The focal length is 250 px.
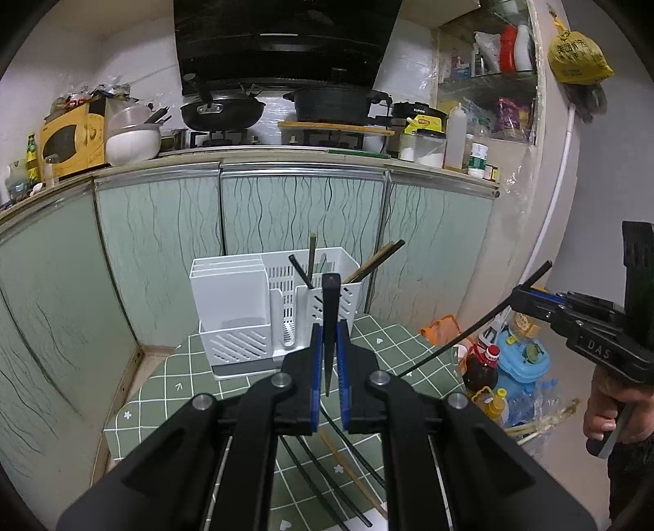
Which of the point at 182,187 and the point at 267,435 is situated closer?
the point at 267,435

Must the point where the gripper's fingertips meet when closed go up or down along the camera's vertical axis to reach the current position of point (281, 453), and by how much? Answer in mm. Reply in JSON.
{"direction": "down", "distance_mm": 209}

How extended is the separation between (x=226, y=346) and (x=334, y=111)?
0.79 m

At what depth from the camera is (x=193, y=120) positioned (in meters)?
0.66

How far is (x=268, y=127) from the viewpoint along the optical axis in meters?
1.02

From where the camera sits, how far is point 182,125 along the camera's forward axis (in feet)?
3.00

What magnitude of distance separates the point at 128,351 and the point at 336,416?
88.3 cm

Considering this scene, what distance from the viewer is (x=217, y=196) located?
603 mm

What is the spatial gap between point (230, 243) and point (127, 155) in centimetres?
42.5

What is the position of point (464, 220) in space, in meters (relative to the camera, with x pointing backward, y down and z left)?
(-0.744, -0.171, -0.465)

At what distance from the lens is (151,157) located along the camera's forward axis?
1.806 ft

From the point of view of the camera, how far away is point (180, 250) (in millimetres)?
651

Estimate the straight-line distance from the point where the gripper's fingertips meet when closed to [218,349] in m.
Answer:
0.27

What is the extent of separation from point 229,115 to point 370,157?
489 millimetres

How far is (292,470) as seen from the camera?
9.74 inches

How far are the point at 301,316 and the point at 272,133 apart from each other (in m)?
1.01

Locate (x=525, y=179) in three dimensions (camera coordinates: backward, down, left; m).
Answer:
(-0.564, -0.288, -0.623)

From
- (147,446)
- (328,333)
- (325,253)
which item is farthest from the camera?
(325,253)

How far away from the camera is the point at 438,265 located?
0.81m

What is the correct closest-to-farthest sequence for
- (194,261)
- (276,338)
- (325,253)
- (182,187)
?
(194,261) → (276,338) → (325,253) → (182,187)

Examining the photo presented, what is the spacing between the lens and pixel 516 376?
2.092 ft

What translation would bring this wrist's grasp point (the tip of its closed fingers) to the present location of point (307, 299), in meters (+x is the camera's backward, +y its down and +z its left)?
(-0.215, 0.004, 0.026)

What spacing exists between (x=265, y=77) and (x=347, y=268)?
40.41 inches

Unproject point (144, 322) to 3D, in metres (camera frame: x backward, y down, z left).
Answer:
(-0.749, 0.194, 0.687)

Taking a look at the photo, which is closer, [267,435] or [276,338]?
[267,435]

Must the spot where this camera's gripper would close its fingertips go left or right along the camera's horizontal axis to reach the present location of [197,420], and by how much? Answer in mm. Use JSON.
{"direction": "left", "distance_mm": 34}

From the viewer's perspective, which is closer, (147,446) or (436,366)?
(147,446)
